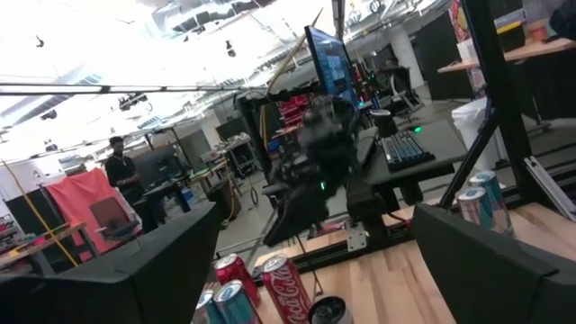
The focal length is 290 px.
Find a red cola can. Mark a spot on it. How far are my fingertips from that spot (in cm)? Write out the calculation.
Where the fingertips would meet: pixel (317, 215), depth ≈ 11.0 cm
Red cola can: pixel (281, 275), depth ≈ 52.4 cm
Ahead = object depth − fingertip depth = 52.4 − 11.0 = 41.4 cm
Right of the fingertips ≈ -2.7 cm
Down from the fingertips ≈ 18.1 cm
Distance = √(ahead² + right² + down²) = √(41.4² + (-2.7)² + 18.1²) = 45.3 cm
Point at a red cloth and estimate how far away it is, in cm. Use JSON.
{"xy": [83, 189], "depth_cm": 438.6}
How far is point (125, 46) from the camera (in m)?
3.818
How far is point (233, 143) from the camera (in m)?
5.312
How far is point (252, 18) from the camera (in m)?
4.538
